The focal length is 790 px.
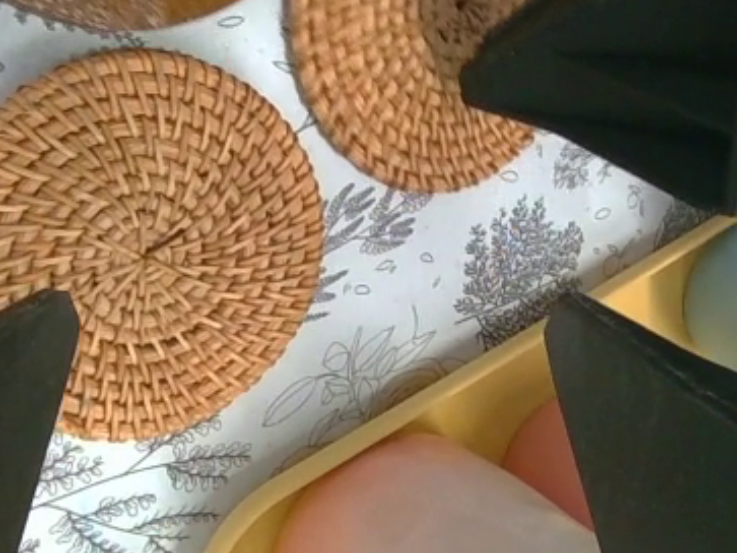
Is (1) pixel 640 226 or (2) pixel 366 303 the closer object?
(2) pixel 366 303

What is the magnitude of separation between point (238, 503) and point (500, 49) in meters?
0.148

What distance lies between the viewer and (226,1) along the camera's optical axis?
0.590ft

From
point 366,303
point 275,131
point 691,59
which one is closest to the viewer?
point 691,59

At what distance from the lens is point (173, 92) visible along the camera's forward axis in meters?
0.181

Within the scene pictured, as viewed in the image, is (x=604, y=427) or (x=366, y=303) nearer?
(x=604, y=427)

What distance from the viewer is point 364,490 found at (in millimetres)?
228

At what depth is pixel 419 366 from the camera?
26.2 cm

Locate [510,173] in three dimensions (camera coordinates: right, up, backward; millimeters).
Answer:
(46, 34, -259)

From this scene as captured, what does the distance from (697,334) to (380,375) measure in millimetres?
151

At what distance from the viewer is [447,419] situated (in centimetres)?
27.0

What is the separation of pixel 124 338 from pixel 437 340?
0.107m

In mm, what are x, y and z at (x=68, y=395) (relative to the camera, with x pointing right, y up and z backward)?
(-73, -29, -190)

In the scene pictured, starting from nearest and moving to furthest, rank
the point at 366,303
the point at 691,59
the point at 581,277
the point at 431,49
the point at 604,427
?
the point at 604,427, the point at 691,59, the point at 431,49, the point at 366,303, the point at 581,277

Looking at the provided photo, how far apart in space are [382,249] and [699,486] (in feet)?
0.497

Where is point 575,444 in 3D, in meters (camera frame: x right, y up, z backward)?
(0.035, -0.028, -0.140)

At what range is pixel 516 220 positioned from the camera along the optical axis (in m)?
0.267

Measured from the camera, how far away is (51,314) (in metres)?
0.136

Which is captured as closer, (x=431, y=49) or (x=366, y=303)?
(x=431, y=49)

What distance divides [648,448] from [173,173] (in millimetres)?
126

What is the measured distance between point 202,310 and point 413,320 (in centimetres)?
7.6

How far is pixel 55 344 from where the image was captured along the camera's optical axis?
139mm

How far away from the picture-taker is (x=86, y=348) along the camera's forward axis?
19.1 cm
